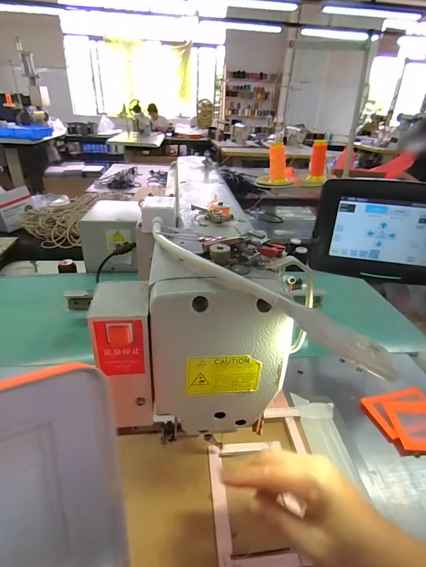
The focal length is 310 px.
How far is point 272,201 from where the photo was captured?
168.3 cm

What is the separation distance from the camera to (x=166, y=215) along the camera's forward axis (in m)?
0.34

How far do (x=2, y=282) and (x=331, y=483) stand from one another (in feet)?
2.49

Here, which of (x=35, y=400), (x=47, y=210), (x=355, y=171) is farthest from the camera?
(x=355, y=171)

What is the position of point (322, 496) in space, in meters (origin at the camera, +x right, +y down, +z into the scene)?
(0.083, 0.162, 0.236)

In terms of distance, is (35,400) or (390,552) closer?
(35,400)

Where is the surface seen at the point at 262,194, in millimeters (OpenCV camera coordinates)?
(249, -446, 1555)

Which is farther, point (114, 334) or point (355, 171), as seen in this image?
point (355, 171)

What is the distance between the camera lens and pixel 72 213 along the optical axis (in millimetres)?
1129

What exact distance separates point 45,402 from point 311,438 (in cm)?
34.1

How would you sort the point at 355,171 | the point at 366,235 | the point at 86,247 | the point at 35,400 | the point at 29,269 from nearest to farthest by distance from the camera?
the point at 35,400, the point at 366,235, the point at 86,247, the point at 29,269, the point at 355,171

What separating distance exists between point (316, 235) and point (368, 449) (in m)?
0.29

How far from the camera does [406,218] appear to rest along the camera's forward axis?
16.88 inches

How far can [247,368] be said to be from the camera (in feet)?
0.83

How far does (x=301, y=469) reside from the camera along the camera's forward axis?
0.26 m

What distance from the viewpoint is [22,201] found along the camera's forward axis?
1130 mm

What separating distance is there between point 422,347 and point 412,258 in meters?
0.37

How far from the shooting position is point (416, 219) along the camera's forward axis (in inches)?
16.88

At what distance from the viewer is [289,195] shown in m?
1.60

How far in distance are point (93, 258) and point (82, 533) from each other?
606 mm

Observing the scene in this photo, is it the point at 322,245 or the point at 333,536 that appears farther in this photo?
the point at 322,245

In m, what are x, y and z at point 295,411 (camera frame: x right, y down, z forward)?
(0.114, 0.177, 0.429)

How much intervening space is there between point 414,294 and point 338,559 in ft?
4.02
